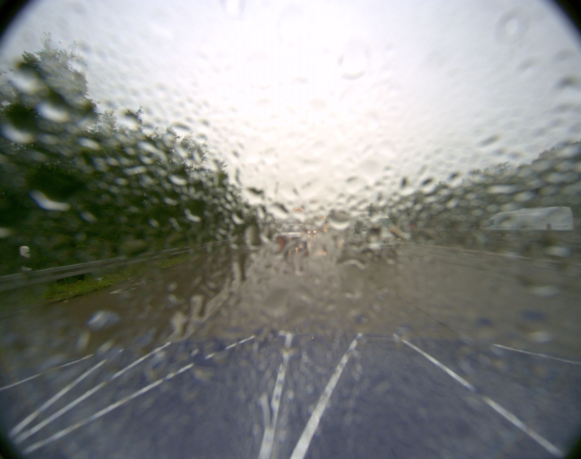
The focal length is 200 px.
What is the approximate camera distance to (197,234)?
1997 cm

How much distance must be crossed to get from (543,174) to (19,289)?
171 ft

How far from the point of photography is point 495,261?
902 cm

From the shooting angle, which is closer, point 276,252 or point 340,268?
point 340,268

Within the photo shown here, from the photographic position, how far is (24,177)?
6971mm

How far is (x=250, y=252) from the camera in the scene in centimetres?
1487

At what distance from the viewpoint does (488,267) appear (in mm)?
7913

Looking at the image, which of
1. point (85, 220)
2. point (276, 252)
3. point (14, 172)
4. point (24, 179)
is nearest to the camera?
point (14, 172)

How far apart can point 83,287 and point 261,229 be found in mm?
56033

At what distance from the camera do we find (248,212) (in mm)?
41517

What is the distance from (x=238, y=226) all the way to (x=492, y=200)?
1950 inches

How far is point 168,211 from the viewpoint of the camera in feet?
48.8

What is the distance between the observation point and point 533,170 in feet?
108

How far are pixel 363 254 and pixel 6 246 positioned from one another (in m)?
14.7

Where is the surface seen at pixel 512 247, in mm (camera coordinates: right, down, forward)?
(11280, 803, 10425)

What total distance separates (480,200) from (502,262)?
47.1 m

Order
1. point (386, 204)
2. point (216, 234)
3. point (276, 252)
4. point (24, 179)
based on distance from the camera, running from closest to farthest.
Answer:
point (24, 179) → point (276, 252) → point (216, 234) → point (386, 204)

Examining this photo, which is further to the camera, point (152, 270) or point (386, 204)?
point (386, 204)

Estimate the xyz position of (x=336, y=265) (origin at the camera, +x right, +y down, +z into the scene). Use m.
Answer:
(1.98, 1.50, 9.04)

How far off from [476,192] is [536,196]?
11433 mm

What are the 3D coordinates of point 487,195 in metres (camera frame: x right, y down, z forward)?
(37.64, -6.86, 39.23)

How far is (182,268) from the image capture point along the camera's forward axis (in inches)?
384
